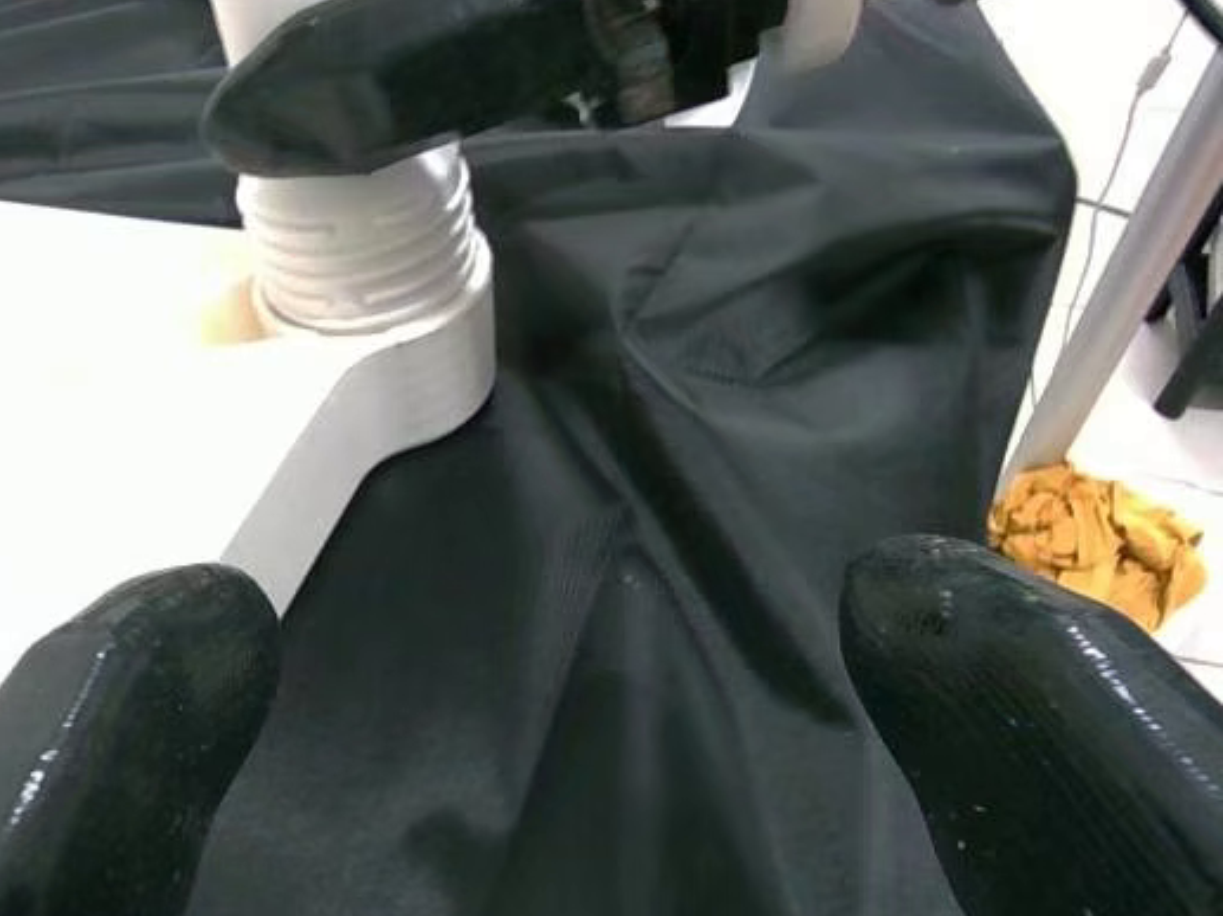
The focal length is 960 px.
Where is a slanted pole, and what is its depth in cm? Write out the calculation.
Location: (1127, 259)
Endpoints: (1111, 260), (1163, 287)
Apparent size = √((1163 - 1111)² + (287 - 260)²) = 59 px
True size ≈ 4.4 cm
Depth = focal length · true size / apparent size = 960 · 4.4 / 59 = 71.6 cm
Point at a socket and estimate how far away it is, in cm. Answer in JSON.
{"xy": [367, 268], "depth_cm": 19.6}
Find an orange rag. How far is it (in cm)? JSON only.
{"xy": [1094, 533], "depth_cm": 85.0}
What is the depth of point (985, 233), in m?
0.250
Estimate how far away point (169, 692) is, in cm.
7.5
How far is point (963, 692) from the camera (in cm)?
7.8
